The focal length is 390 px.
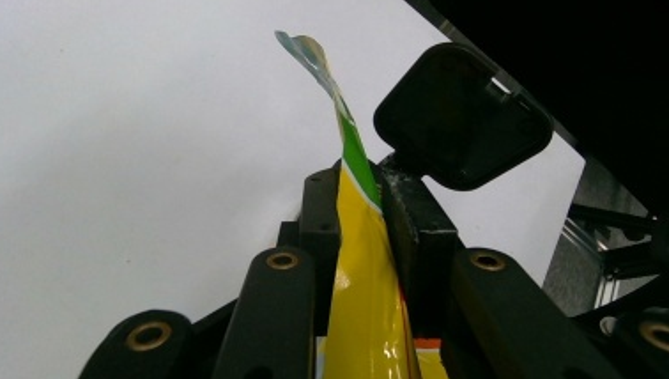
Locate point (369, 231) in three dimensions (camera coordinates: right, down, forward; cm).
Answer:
(0.8, 1.0, 9.5)

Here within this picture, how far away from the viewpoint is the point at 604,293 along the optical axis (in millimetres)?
1341

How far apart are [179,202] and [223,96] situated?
0.308 ft

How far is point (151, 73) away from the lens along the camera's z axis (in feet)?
0.93

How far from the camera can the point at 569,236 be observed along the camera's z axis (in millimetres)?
1374

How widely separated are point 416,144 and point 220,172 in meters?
0.14

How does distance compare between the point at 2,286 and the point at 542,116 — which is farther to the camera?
the point at 2,286

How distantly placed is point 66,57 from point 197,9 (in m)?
0.11

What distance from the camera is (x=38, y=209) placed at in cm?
22.5

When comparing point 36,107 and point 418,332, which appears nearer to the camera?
point 418,332

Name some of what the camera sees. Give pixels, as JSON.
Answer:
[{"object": "yellow film", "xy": [363, 321]}]

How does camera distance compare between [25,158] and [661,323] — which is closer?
[661,323]

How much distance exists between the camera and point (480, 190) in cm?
36.7

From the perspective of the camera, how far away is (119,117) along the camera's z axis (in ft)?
0.86

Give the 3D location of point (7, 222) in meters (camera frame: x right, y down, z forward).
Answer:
(-0.192, 0.019, 0.217)

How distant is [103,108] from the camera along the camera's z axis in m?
0.26

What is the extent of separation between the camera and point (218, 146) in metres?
0.28

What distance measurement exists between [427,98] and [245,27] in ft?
0.68
